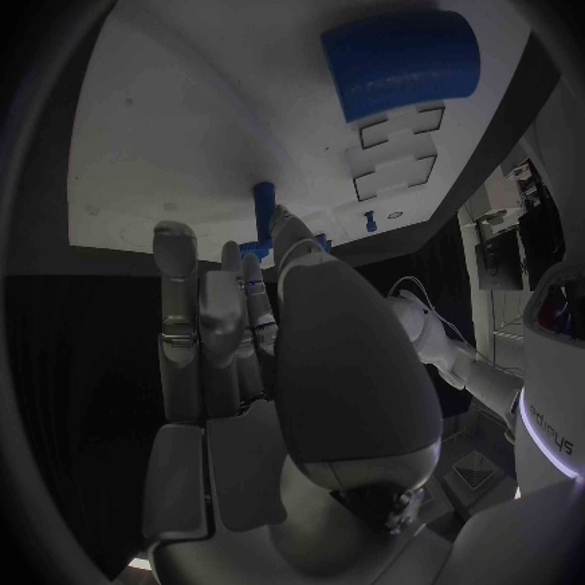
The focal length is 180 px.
the surface at column 413, row 216 further from lens than the peg near column 264, row 211
=> Yes.
Find the depth of the surface at column 165, row 172. In cm, please. Number only.
=> 8.1
Between the surface at column 448, row 255 and the surface at column 415, row 125, which is nearer the lens?
=> surface at column 415, row 125
Please tell me the depth of the surface at column 337, row 218 as seen from the camera. In cm, please. Number only.
=> 21.6
Let me know the depth of the surface at column 430, row 250. In cm, please. Number only.
=> 115.7
Under 80 cm from the camera, the surface at column 385, row 243?
=> Yes.
How long would a straight line from the peg near column 264, row 211 to the surface at column 415, row 125 be in cm? Number only.
=> 10.9
